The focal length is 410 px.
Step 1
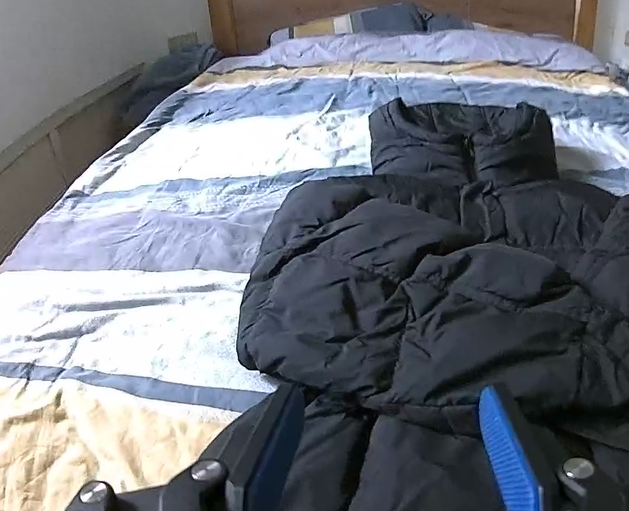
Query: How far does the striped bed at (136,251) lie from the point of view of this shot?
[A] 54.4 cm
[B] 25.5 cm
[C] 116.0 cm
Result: A
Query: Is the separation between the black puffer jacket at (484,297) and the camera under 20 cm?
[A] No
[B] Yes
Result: A
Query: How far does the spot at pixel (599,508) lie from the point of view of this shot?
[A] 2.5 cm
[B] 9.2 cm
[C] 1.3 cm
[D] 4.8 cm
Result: D
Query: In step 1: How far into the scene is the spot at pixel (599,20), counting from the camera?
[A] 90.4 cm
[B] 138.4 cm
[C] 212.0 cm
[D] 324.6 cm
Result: B
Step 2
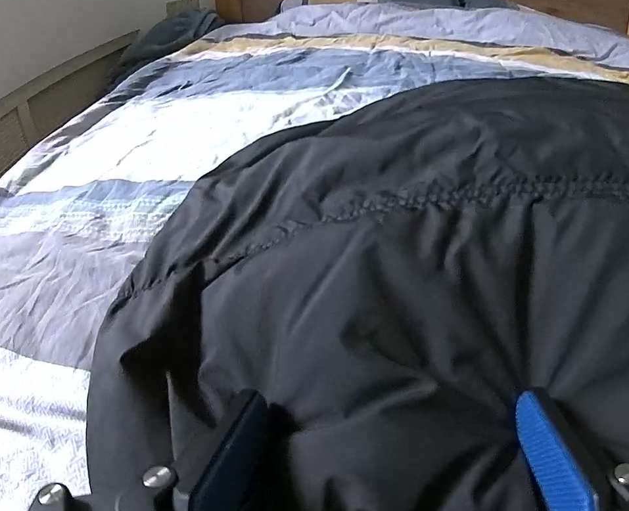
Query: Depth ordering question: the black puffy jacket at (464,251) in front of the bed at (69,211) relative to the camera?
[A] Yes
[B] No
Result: A
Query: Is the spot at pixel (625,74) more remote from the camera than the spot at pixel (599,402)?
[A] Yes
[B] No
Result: A
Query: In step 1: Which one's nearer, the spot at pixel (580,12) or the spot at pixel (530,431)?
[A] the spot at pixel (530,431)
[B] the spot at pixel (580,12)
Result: A
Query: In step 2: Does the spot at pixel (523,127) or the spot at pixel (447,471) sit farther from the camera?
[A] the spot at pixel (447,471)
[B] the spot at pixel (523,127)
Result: B
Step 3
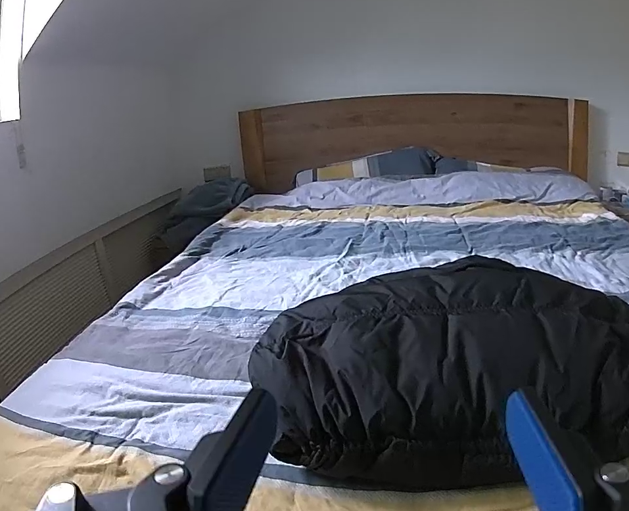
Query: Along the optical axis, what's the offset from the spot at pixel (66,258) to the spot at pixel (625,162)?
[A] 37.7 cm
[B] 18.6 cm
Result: A
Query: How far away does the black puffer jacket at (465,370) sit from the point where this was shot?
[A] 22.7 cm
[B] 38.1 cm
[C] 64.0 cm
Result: B
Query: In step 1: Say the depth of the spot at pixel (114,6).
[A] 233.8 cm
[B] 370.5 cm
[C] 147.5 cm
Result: C
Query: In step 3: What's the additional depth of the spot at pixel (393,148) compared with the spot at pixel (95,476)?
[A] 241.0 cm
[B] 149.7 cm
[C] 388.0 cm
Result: B
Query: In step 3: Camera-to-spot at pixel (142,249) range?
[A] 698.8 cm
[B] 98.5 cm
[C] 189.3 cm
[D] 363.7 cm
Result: C
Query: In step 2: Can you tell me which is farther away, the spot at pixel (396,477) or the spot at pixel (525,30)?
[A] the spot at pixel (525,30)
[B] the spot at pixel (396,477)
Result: A
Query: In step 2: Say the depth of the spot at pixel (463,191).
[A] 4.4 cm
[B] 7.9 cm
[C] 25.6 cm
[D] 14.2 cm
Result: D
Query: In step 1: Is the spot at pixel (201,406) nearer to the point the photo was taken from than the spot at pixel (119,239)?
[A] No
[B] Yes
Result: B
